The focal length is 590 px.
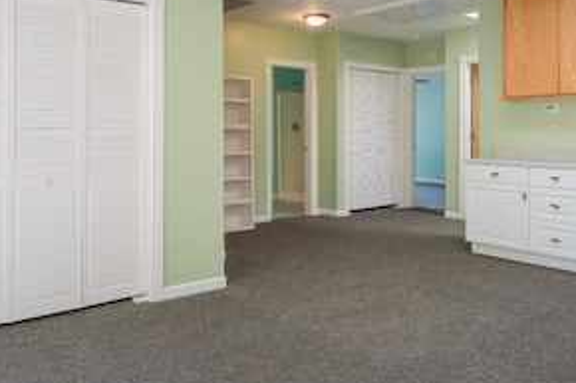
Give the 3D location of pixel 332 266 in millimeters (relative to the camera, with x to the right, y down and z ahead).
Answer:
(371, 601, 5096)

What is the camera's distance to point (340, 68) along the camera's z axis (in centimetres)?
780

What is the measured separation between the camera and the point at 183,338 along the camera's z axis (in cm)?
341

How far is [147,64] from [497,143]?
12.5 feet

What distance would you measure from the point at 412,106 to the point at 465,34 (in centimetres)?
157

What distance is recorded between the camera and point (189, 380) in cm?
288

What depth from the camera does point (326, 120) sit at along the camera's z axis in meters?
8.00

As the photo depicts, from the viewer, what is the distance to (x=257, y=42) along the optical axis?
7.23 metres

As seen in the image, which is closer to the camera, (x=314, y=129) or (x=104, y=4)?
(x=104, y=4)

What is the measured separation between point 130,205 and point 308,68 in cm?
448

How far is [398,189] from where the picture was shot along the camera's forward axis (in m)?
8.74

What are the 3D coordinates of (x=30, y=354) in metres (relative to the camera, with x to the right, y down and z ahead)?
(-1.33, 0.82, 3.16)

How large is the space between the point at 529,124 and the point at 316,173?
3027 mm

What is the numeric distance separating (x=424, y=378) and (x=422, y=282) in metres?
1.73

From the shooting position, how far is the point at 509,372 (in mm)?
2993

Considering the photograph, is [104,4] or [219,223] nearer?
[104,4]

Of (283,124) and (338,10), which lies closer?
(338,10)

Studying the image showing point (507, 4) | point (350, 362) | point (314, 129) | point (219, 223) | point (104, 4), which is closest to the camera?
point (350, 362)

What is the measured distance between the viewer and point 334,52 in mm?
7749

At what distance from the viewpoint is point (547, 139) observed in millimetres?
5640

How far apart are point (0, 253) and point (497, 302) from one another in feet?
10.4

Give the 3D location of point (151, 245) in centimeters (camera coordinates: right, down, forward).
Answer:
(-92, 34, 404)

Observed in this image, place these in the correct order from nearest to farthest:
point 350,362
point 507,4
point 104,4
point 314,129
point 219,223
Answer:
point 350,362 < point 104,4 < point 219,223 < point 507,4 < point 314,129
